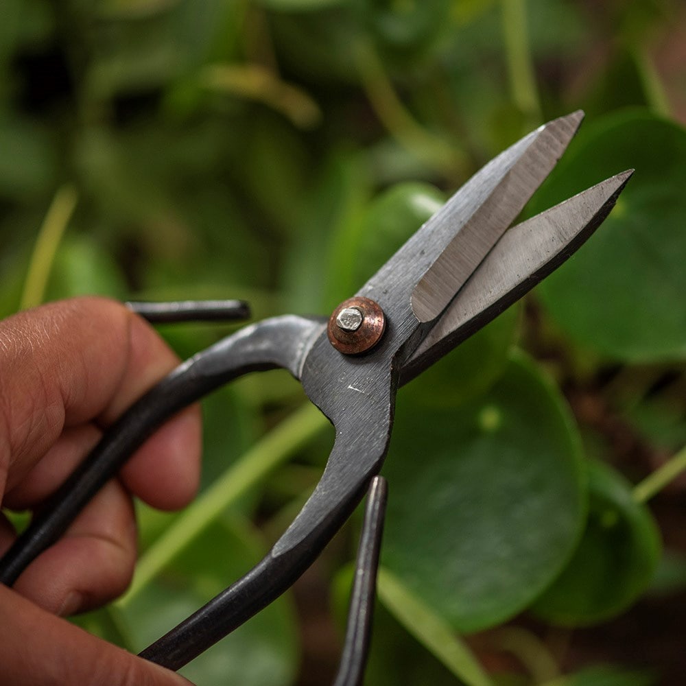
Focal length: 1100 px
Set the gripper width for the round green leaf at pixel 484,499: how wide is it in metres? 0.062 m
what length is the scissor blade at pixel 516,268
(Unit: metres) 0.058 m
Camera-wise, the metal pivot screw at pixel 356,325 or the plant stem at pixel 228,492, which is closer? the metal pivot screw
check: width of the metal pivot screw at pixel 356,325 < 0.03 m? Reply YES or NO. YES
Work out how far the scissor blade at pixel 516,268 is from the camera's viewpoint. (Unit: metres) 0.208 m
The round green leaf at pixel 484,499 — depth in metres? 0.250 m
